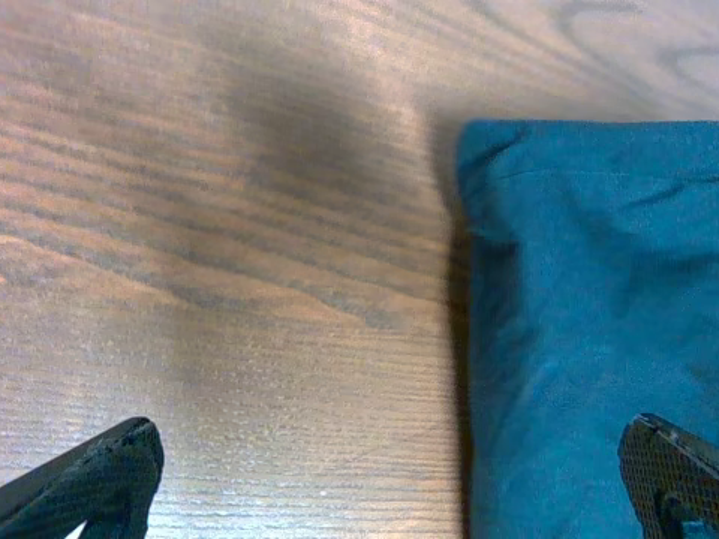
Q: How far forward is the cloth near x=667, y=232, measured from the fingertips along where the gripper points, in cm?
A: 22.5 cm.
Q: Check: the cloth near x=667, y=232 lies to the left of the end effector?
A: No.
